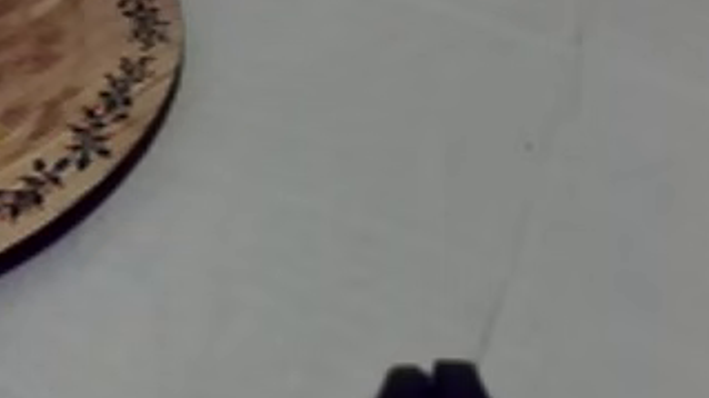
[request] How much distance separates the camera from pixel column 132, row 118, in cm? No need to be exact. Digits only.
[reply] 35
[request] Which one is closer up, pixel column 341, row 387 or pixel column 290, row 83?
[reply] pixel column 341, row 387
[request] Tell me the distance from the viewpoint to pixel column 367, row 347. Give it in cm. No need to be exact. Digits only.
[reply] 31
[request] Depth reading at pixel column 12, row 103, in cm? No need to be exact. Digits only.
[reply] 36
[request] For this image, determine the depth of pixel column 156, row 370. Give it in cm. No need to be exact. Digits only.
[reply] 29
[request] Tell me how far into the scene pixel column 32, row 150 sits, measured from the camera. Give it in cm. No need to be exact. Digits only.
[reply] 34
